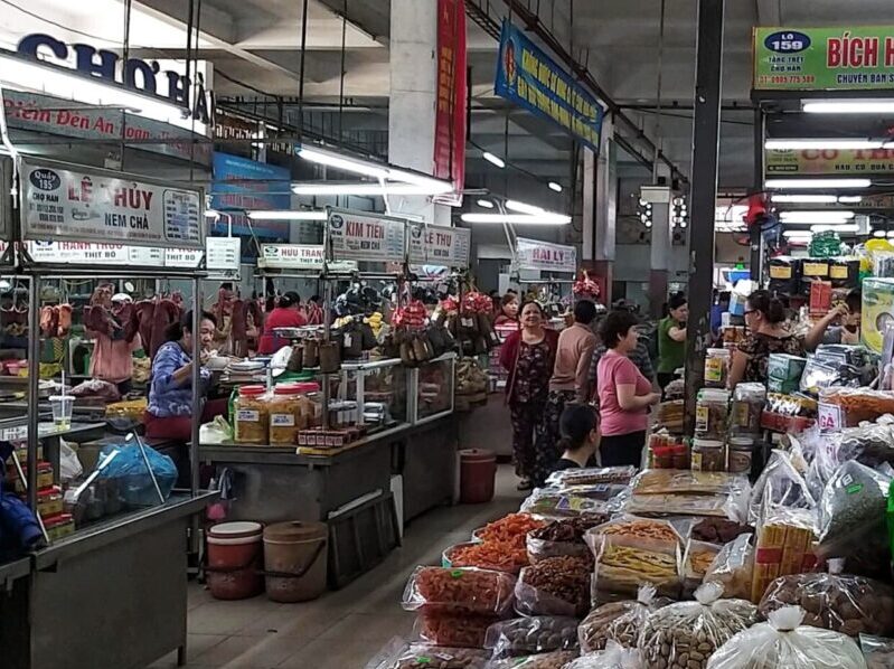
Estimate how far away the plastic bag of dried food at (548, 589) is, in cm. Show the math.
Opposite edges: (515, 587), (590, 587)
Real span ≈ 20.4 cm
Apparent span = 590 − 515 = 75 px
Focal length ≈ 1010 px
Distance = focal length × real span ÷ apparent span = 1010 × 20.4 ÷ 75 = 274.7 cm
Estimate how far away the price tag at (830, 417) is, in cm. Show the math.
Opposite edges: (830, 402), (830, 431)
Real span ≈ 9.5 cm
Apparent span = 431 − 402 = 29 px
Distance = focal length × real span ÷ apparent span = 1010 × 9.5 ÷ 29 = 330.9 cm
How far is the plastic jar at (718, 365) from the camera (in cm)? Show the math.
Opposite edges: (718, 348), (714, 387)
Real span ≈ 20.6 cm
Apparent span = √((718 − 714)² + (387 − 348)²) = 39 px
Distance = focal length × real span ÷ apparent span = 1010 × 20.6 ÷ 39 = 533.5 cm
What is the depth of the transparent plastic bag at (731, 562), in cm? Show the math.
Opposite edges: (742, 533), (742, 599)
Real span ≈ 15.7 cm
Apparent span = 599 − 533 = 66 px
Distance = focal length × real span ÷ apparent span = 1010 × 15.7 ÷ 66 = 240.3 cm
